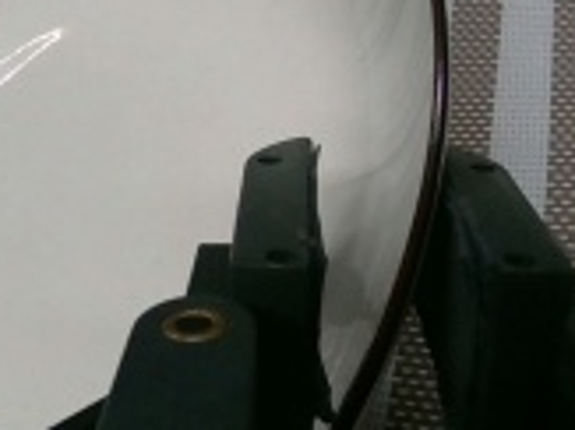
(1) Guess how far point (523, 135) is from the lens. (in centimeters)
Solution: around 15.2 centimeters
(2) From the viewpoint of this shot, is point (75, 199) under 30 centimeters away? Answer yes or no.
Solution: yes
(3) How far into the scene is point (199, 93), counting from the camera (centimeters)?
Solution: around 15.1 centimeters
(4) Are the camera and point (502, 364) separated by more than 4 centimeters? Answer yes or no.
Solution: yes
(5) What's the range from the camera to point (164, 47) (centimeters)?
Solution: around 16.1 centimeters
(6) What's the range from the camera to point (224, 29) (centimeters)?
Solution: around 15.2 centimeters
